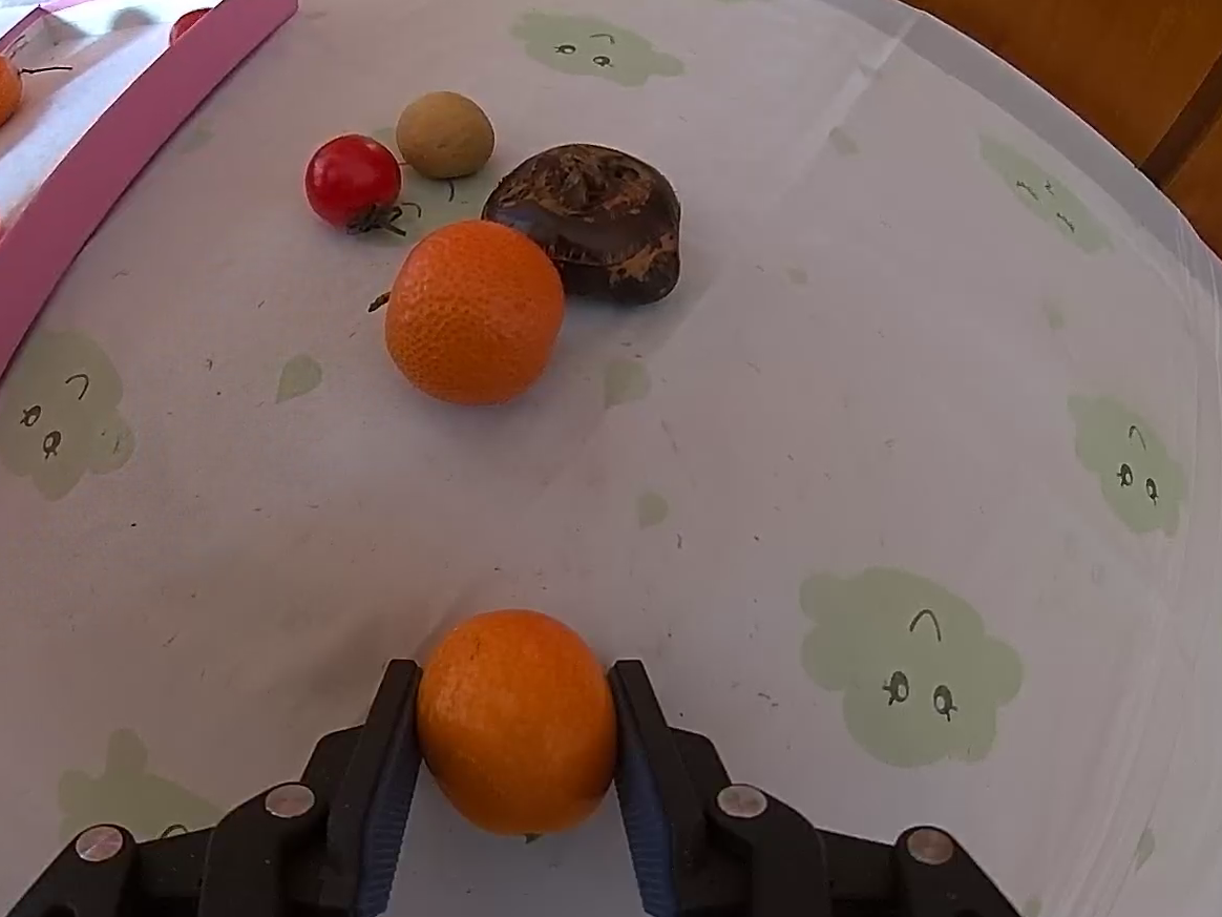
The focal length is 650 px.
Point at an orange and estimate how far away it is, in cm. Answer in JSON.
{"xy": [513, 694], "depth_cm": 9.9}
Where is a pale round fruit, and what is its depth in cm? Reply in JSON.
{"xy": [443, 136], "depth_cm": 15.5}
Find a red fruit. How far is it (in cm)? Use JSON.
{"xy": [350, 173], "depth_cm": 14.9}
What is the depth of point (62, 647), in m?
0.13
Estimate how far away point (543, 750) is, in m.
0.10
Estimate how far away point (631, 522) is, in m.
0.14
